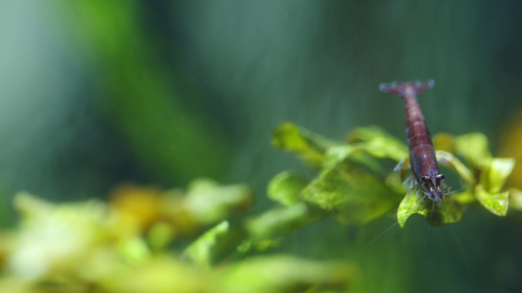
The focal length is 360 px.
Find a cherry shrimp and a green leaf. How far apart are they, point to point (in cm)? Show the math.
Cherry shrimp: pixel (419, 150), depth: about 5.3 cm
Green leaf: pixel (350, 196), depth: about 5.1 cm
Difference across the image: about 1.3 cm
Depth difference = 5.3 - 5.1 = 0.2 cm
Total distance = sqrt(difference across the image^2 + depth difference^2) = sqrt(1.3^2 + 0.2^2) = 1.3 cm
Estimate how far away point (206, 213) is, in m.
0.07
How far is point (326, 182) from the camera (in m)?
0.05
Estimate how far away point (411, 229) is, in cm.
6.1
